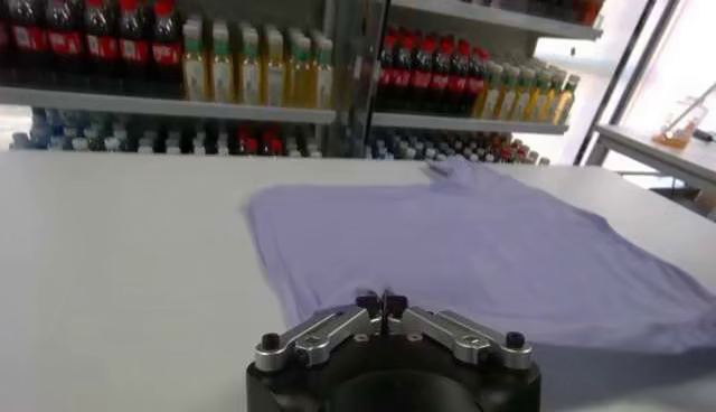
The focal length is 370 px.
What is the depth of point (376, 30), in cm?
96.9
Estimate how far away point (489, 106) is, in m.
1.339
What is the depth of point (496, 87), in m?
1.303
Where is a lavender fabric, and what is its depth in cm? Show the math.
Position in the image: (468, 241)
Opposite edges: (253, 231), (672, 265)
Span in the image = √((672 - 253)² + (265 - 231)²) = 420 px
Actual span ≈ 56.9 cm
Depth = focal length · actual span / span in the image = 370 · 56.9 / 420 = 50.1 cm
